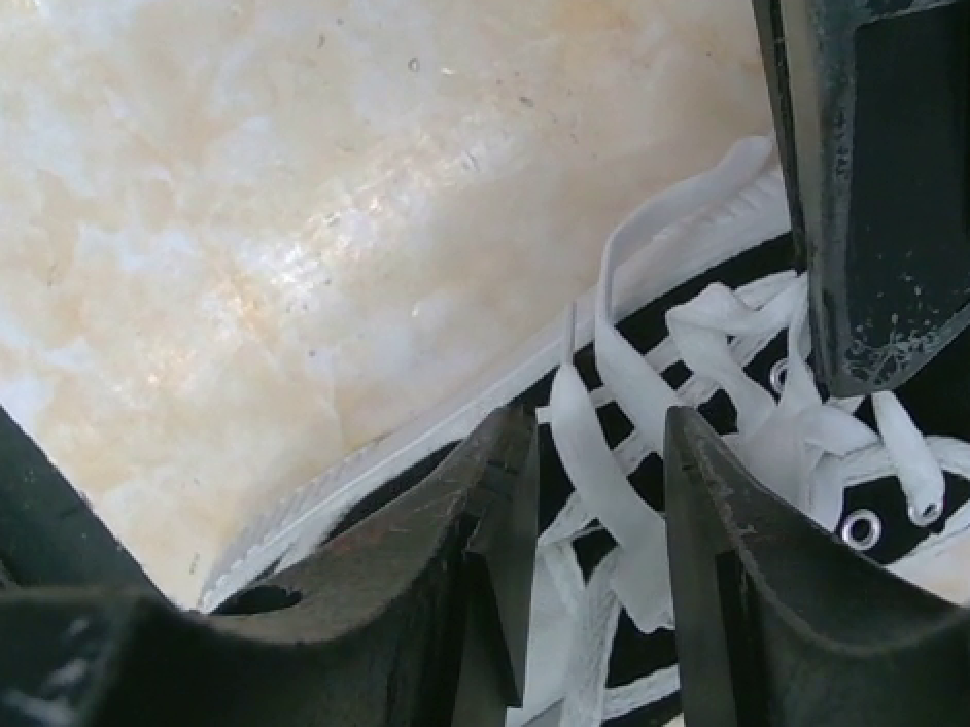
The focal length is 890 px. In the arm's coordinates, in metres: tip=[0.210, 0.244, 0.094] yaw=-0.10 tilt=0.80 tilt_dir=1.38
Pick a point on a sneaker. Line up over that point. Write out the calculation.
Sneaker: at (905, 462)
Going straight down, the gripper lands at: (587, 406)
Gap right in the image ≈ 0.066 m
Gap up in the image ≈ -0.014 m
Image right, in the arm's axes = (cos(yaw), sin(yaw)) = (cos(-0.10), sin(-0.10)) = (0.995, -0.100)
Image up, in the arm's axes = (-sin(yaw), cos(yaw)) = (0.100, 0.995)
Move = gap right × image right + gap up × image up = 0.066 × (0.995, -0.100) + (-0.014) × (0.100, 0.995) = (0.064, -0.021) m
New position = tip + move = (0.210, 0.244) + (0.064, -0.021) = (0.274, 0.223) m
Distance to move = √(0.064² + (-0.021)²) = 0.067 m
Already lined up (within 0.02 m)? 0.067 ≥ 0.02, so no
